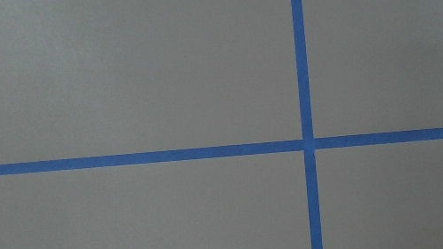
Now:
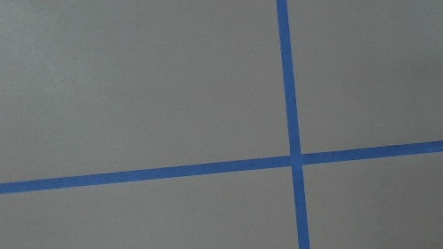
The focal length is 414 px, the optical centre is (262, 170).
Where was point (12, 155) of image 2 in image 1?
[17, 136]
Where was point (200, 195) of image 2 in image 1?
[210, 179]
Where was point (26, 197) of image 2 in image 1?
[32, 179]
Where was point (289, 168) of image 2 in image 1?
[301, 152]
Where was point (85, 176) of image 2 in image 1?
[93, 158]
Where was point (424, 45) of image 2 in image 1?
[441, 28]
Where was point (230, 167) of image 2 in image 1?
[241, 151]
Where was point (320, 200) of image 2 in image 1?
[333, 185]
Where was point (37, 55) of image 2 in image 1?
[44, 34]
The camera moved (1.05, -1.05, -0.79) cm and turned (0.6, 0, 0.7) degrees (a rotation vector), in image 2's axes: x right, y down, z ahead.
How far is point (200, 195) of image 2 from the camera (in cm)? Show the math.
In image 1: (210, 179)
Lens distortion: small
Corrected for the turn = (210, 179) rotated by (-0.6, 0, -0.7) degrees = (210, 184)
Parallax in y = 184 − 195 = -11 px
Pixels from centre = 184 − 170 = 14 px
Depth = (focal length × move down − pixels from centre × move ahead) / parallax = (414 × (-1.05) − 14 × (-0.79)) / (-11) = (-434.7 − (-11.06)) / (-11) = -423.64 / (-11) = 38.5 cm
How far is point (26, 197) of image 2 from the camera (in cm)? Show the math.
In image 1: (32, 179)
Lens distortion: small
Corrected for the turn = (32, 179) rotated by (-0.6, 0, -0.7) degrees = (32, 186)
Parallax in y = 186 − 197 = -11 px
Pixels from centre = 186 − 170 = 16 px
Depth = (focal length × move down − pixels from centre × move ahead) / parallax = (414 × (-1.05) − 16 × (-0.79)) / (-11) = (-434.7 − (-12.64)) / (-11) = -422.06 / (-11) = 38.4 cm
